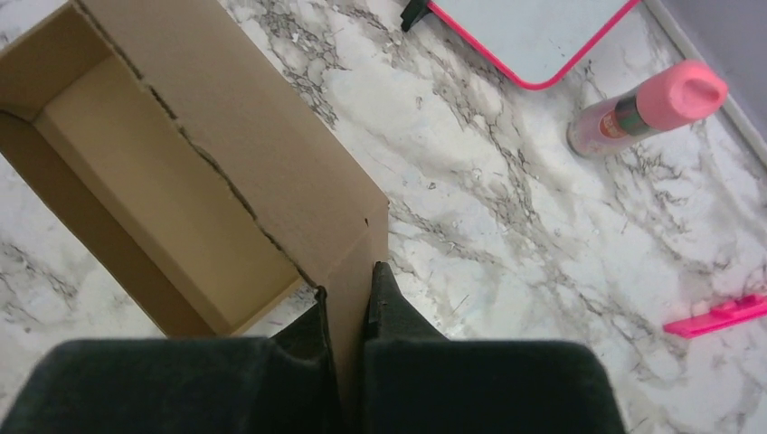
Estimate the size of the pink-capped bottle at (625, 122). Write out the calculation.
Physical size ~ 12.4 cm
Edge pixels: (573, 148), (718, 77)
Size in the image = sqrt((718 - 573)**2 + (148 - 77)**2) = 161 px
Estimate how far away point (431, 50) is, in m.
0.371
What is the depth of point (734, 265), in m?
0.395
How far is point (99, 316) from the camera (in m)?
0.326
